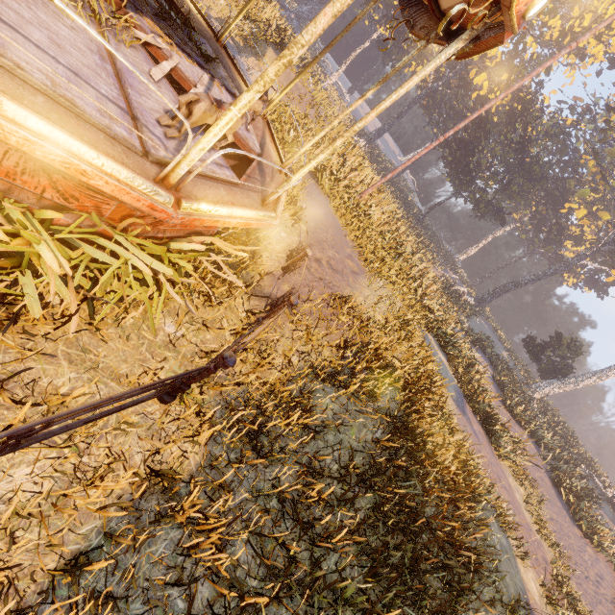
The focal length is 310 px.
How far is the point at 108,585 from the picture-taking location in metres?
2.53

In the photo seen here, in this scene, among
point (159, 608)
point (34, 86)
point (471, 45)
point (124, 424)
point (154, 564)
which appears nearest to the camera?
point (34, 86)

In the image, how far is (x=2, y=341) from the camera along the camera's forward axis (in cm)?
276

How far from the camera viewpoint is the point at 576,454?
2964 centimetres

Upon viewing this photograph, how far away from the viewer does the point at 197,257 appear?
4.16 m

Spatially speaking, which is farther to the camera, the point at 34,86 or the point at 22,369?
the point at 22,369

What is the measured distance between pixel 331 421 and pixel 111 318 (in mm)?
3533

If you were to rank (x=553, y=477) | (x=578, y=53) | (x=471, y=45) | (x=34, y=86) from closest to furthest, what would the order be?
(x=34, y=86) < (x=471, y=45) < (x=553, y=477) < (x=578, y=53)

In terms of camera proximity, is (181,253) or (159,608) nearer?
(159,608)

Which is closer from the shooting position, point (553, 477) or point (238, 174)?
point (238, 174)

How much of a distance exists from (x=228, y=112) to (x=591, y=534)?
21.0 m

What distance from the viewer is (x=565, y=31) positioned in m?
37.4

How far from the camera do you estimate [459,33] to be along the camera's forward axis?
182 inches

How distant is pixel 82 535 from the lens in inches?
102

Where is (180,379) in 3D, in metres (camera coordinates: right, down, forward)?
(-1.16, 0.65, 2.80)

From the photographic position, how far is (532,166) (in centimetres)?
3569

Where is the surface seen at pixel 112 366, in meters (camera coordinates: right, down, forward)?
(-2.11, 0.64, 3.33)

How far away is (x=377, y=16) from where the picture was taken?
4225 cm

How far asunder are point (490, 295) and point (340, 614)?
41.3 m

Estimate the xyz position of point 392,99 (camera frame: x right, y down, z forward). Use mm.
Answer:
(1030, -2520, 3725)

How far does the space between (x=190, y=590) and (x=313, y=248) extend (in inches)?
264

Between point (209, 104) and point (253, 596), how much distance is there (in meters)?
4.92

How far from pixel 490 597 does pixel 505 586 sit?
3.35 ft
